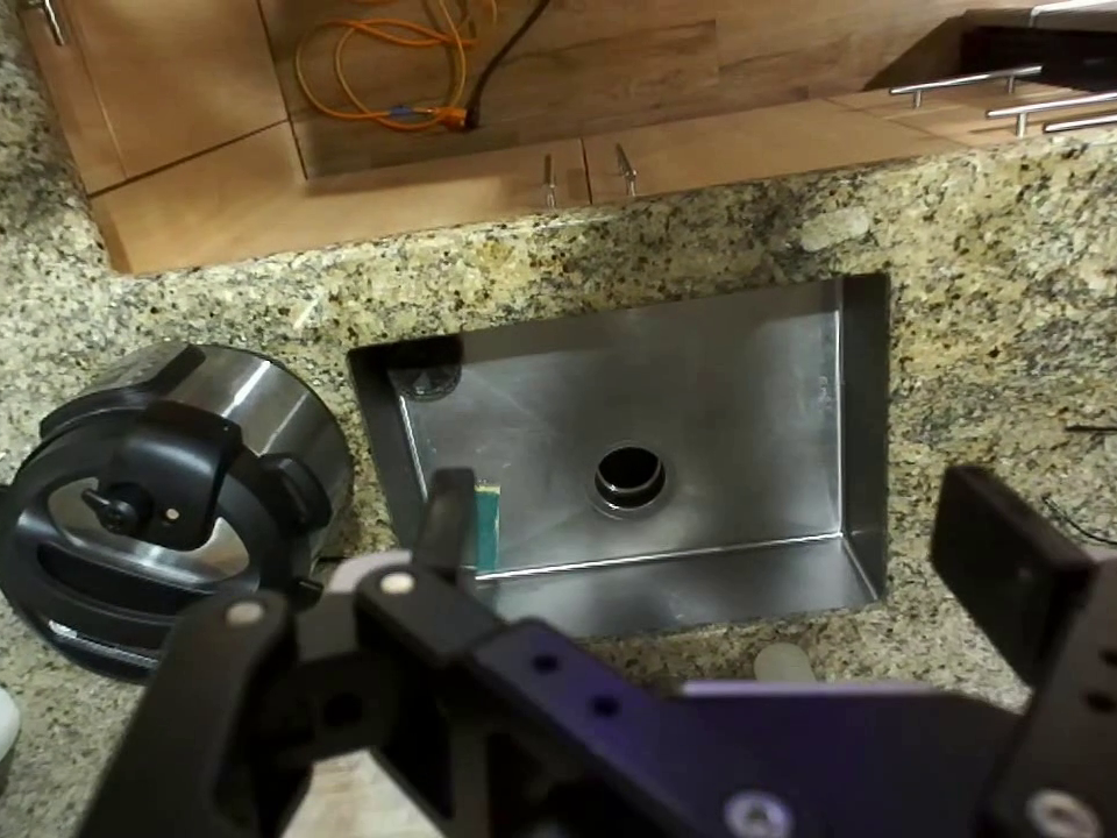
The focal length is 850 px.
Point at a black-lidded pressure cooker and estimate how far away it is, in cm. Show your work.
Pixel: (172, 498)
Endpoints: (2, 589), (330, 411)
Size in the image = √((330 - 2)² + (589 - 411)²) = 373 px
True size ≈ 28.7 cm
Distance from the camera = focal length · true size / size in the image = 850 · 28.7 / 373 = 65.4 cm
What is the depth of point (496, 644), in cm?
9.4
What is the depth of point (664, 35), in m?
1.47
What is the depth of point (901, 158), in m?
0.75
